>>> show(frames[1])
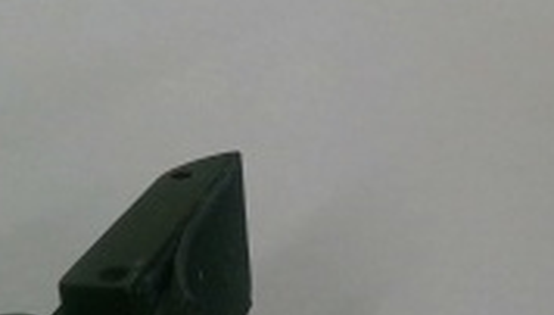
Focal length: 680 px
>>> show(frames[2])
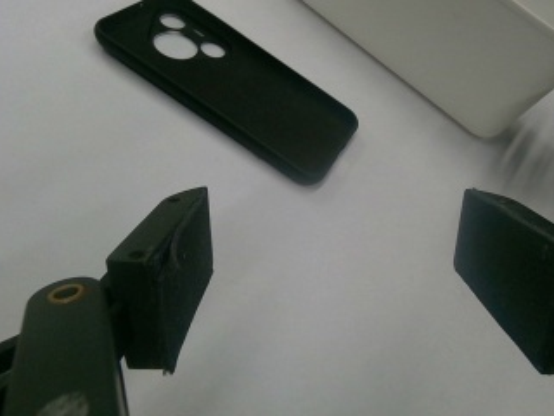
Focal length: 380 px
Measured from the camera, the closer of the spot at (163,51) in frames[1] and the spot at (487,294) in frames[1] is the spot at (487,294) in frames[1].
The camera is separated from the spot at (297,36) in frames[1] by 220 mm.
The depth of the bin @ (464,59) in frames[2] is 272 mm.
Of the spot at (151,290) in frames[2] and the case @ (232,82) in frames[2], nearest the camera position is the spot at (151,290) in frames[2].
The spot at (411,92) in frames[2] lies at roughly 311 mm from the camera.
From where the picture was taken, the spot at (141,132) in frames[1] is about 185 mm away.
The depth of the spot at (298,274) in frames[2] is 190 mm.
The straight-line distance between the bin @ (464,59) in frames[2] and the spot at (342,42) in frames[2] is 103 mm.
